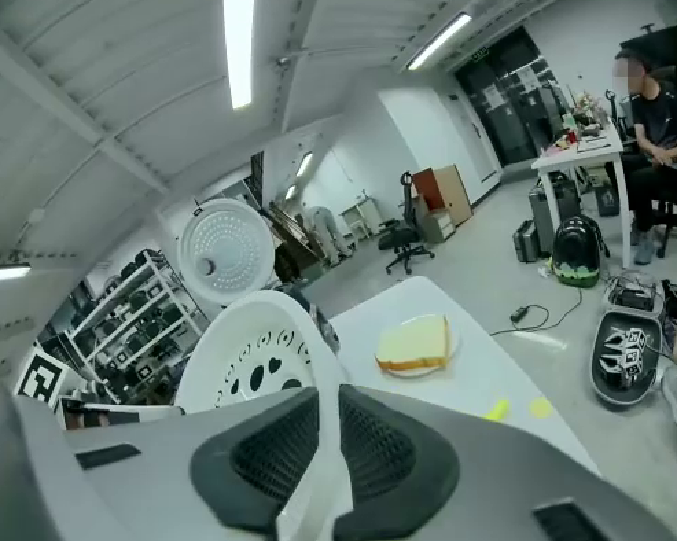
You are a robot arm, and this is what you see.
distance from camera to point (361, 225)? (Unit: feet) Tell me briefly. -> Depth: 14.0 ft.
I'm trying to tell which is farther from the camera, point (495, 157) or point (451, 235). Tell me briefly. -> Point (495, 157) is further.
Could you estimate how far point (425, 254) is from the camera? (Unit: feet) Tell me briefly. -> It's roughly 8.6 ft from the lens.
